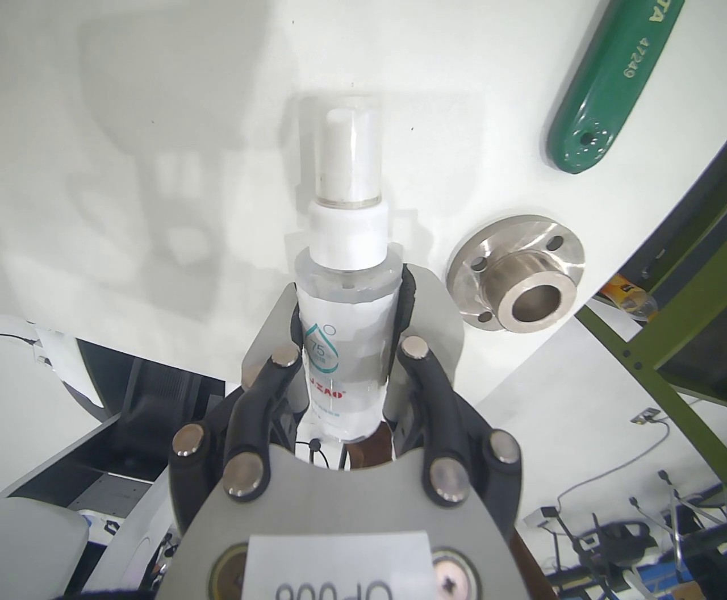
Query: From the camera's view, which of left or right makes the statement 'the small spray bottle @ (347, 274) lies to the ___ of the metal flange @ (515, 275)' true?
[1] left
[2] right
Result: [1]
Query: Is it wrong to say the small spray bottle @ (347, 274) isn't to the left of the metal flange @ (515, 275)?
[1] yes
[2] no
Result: [1]
